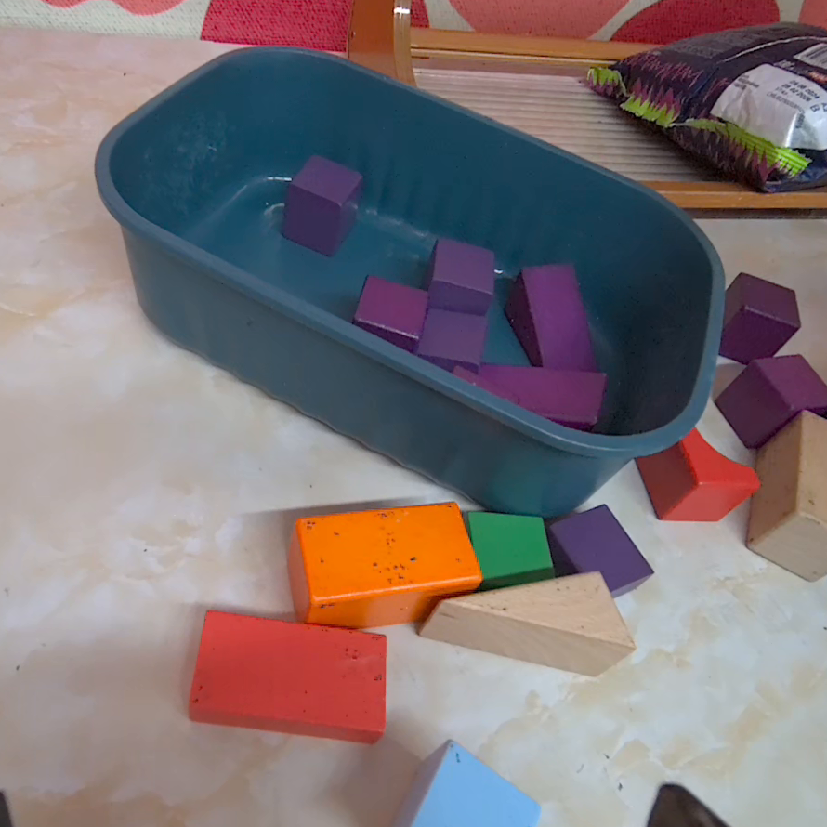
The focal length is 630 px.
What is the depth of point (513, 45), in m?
0.463
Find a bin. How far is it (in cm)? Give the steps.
Position in the image: (310, 361)
Endpoints: (122, 120), (700, 417)
Span in the image = √((700 − 122)² + (417 − 120)²) = 650 px
Actual span ≈ 24.1 cm
Distance from the camera = focal length × actual span ÷ span in the image = 630 × 24.1 ÷ 650 = 23.4 cm
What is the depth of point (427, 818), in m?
0.164
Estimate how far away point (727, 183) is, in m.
0.386
